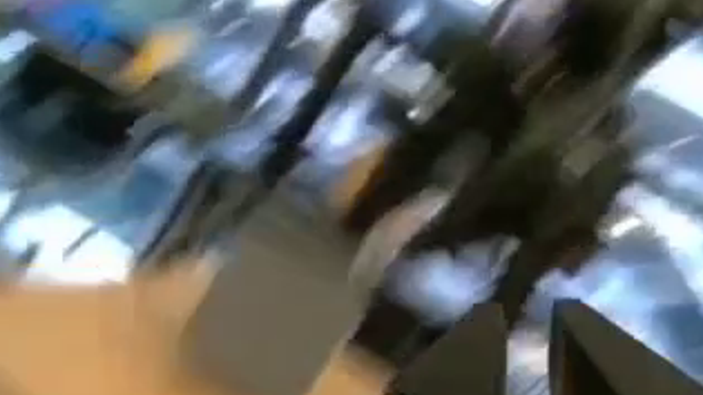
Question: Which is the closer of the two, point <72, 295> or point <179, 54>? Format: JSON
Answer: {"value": "point <72, 295>"}

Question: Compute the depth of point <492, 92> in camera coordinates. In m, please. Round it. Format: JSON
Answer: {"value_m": 0.41}

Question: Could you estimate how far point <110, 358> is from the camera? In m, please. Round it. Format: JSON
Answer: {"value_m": 0.42}

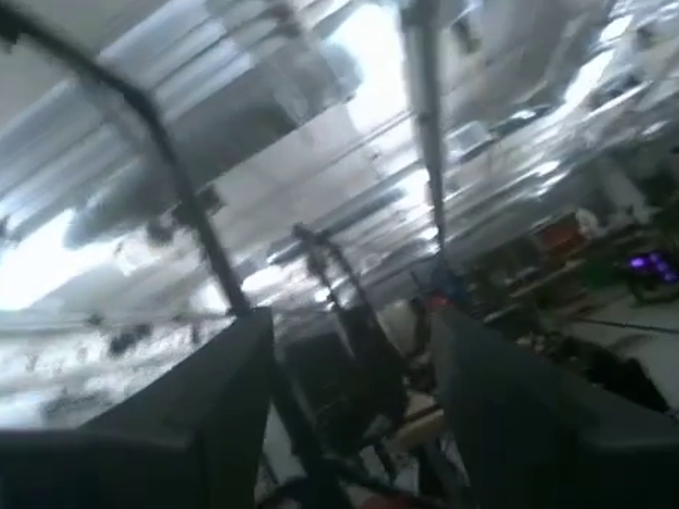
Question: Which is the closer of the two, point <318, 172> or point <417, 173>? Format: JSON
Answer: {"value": "point <318, 172>"}

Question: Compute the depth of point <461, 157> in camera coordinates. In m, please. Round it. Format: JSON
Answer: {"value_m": 3.73}

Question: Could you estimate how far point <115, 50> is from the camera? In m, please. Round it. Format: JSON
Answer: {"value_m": 1.83}

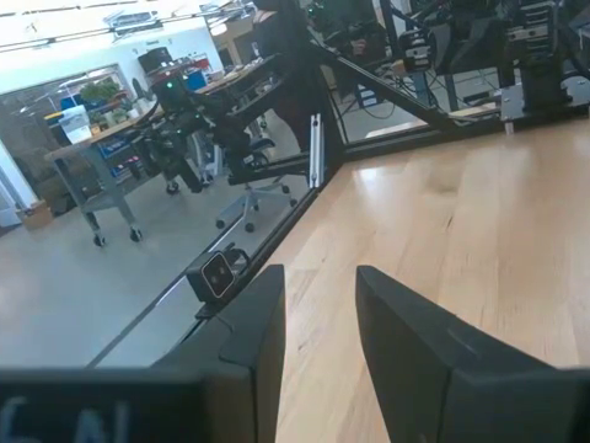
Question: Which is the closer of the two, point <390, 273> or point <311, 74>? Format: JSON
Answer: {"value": "point <390, 273>"}

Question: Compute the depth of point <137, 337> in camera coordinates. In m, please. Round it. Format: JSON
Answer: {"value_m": 1.79}

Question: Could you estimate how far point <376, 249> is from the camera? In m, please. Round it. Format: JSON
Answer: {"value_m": 0.46}

